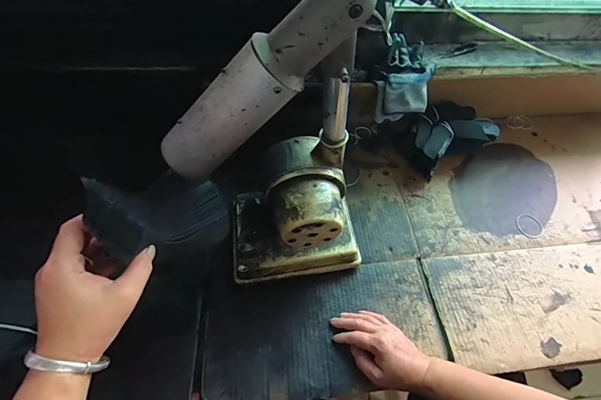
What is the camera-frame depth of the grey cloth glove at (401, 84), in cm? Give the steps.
Opposite edges: (400, 33), (379, 123)
Real size parallel to the image plane ≈ 19.3 cm
Size in the image = √((400 - 379)² + (123 - 33)²) = 92 px
Focal length ≈ 330 px
Depth = focal length × real size / size in the image = 330 × 19.3 / 92 = 69.2 cm
